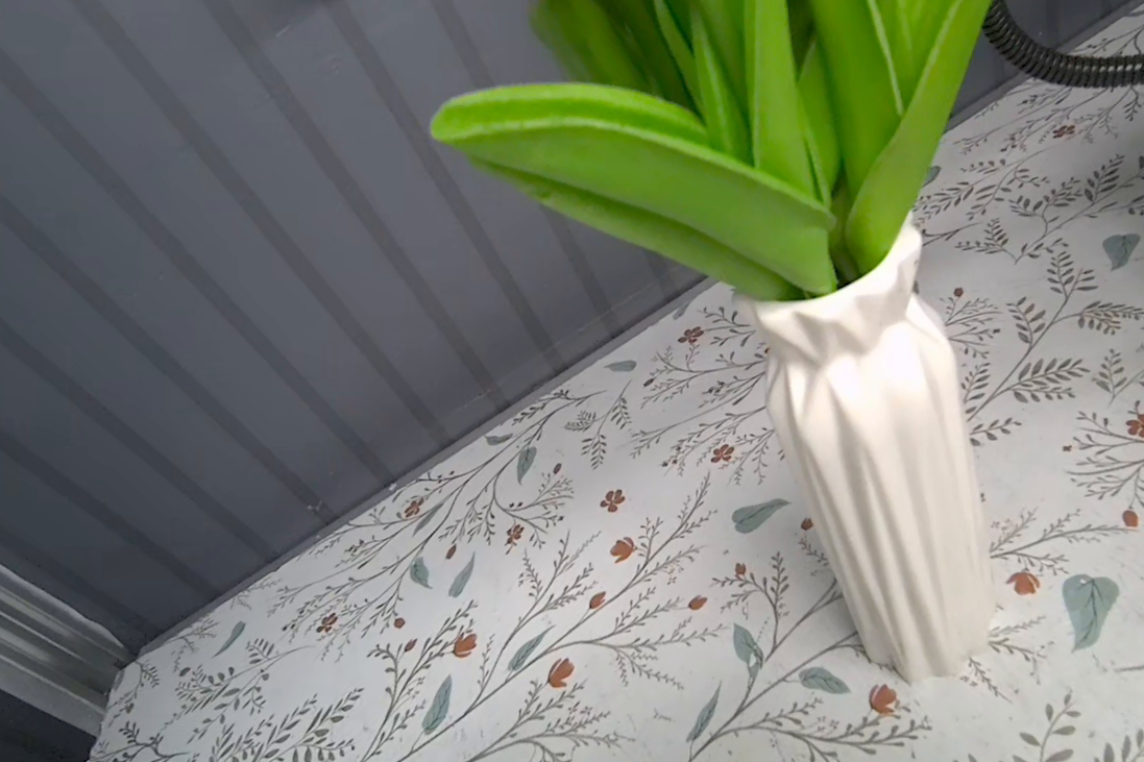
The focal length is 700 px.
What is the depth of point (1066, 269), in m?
0.410
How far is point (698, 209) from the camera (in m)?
0.149
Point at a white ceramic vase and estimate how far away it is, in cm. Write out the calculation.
Pixel: (862, 357)
Edges: (803, 486), (968, 436)
Apparent size = sqrt((968 - 803)^2 + (486 - 436)^2) = 172 px
True size: about 5.2 cm
Distance from the camera = focal length * true size / apparent size = 700 * 5.2 / 172 = 21.2 cm
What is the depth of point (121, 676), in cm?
52.5
